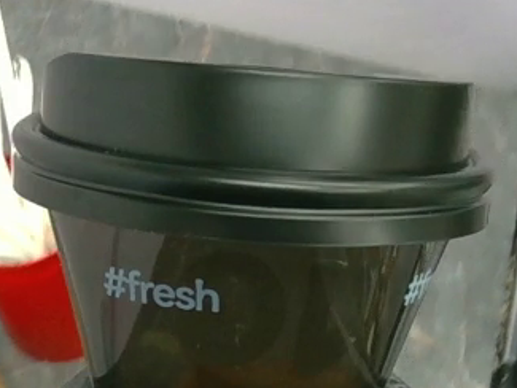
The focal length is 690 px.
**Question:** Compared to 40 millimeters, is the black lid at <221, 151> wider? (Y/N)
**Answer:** N

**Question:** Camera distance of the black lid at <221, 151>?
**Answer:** 91 millimeters

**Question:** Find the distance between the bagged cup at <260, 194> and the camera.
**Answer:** 89 millimeters

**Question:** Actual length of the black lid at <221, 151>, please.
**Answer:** 73 millimeters

